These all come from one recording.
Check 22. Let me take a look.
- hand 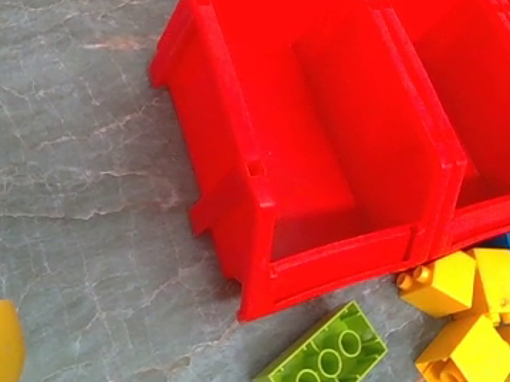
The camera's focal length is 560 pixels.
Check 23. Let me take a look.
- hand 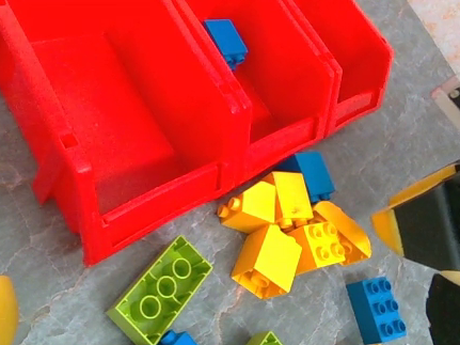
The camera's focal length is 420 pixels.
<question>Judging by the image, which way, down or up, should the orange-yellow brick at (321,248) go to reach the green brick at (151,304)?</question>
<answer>down</answer>
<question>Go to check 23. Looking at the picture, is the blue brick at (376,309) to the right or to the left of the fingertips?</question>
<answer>right</answer>
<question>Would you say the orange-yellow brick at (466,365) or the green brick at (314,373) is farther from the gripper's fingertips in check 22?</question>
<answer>the orange-yellow brick</answer>
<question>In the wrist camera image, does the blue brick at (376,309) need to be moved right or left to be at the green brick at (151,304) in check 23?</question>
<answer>left</answer>
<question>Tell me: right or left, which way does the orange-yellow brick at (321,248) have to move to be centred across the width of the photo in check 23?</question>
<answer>left</answer>
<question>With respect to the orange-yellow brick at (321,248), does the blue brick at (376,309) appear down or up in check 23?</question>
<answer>down</answer>
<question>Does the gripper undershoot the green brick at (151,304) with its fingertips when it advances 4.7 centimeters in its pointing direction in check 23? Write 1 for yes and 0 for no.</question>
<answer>1</answer>
